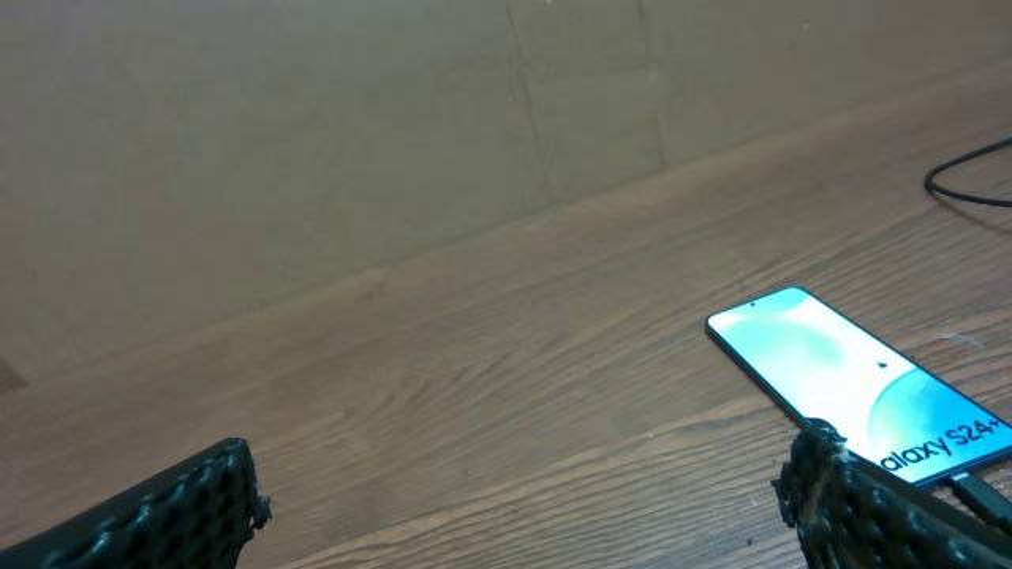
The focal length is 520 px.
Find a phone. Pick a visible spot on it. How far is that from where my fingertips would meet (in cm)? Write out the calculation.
Where the fingertips would meet: pixel (502, 468), depth ≈ 9.5 cm
Phone: pixel (830, 372), depth ≈ 29.3 cm
Ahead = object depth − fingertip depth = 29.3 − 9.5 = 19.8 cm
Right of the fingertips ≈ 18.7 cm
Down from the fingertips ≈ 1.6 cm
Straight-line distance = √(ahead² + right² + down²) = √(19.8² + 18.7² + 1.6²) = 27.3 cm
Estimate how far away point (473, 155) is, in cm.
59.1
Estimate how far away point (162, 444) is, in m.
0.427
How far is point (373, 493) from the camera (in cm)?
32.0
